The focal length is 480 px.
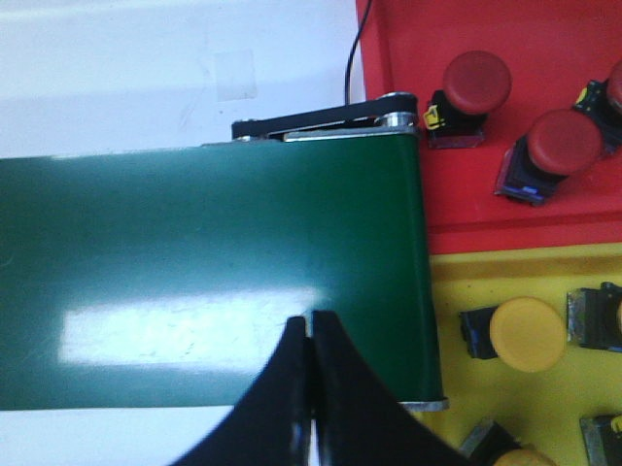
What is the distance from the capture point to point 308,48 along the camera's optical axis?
14.54 inches

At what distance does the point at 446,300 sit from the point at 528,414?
3.36 inches

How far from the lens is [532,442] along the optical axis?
304 millimetres

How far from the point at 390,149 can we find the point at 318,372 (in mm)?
203

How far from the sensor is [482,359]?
288 millimetres

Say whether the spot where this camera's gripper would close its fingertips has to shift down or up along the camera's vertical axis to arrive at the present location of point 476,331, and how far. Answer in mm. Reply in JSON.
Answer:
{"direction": "down", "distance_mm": 33}

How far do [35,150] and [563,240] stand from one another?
37.5 centimetres

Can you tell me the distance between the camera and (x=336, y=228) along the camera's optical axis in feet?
0.881

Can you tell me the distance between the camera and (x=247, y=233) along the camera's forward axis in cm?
27.1

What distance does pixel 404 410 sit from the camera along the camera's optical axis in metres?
0.074

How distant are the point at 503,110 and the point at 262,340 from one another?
0.237m

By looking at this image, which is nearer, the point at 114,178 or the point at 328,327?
the point at 328,327

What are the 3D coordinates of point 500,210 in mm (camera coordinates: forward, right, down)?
(333, 133, -8)

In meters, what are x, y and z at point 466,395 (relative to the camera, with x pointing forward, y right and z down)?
(0.312, 0.102, 0.112)

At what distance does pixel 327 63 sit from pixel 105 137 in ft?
0.581

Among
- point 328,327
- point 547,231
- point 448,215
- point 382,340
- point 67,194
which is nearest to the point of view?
point 328,327

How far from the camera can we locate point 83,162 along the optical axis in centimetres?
28.4

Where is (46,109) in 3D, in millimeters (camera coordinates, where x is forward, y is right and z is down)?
(372, -202, -87)

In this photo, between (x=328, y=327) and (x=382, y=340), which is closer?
(x=328, y=327)

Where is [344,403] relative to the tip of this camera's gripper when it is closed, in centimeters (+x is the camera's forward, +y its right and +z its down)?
(-4.1, 0.3, -0.3)

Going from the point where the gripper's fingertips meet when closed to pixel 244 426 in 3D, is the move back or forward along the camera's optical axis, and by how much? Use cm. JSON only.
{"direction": "back", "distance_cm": 4.7}

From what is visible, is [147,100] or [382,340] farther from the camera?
[147,100]

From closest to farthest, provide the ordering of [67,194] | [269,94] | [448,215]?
[67,194] < [448,215] < [269,94]

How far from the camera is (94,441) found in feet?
1.061

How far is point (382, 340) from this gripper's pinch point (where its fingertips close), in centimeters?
14.8

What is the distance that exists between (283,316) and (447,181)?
158 millimetres

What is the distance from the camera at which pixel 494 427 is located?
28.9cm
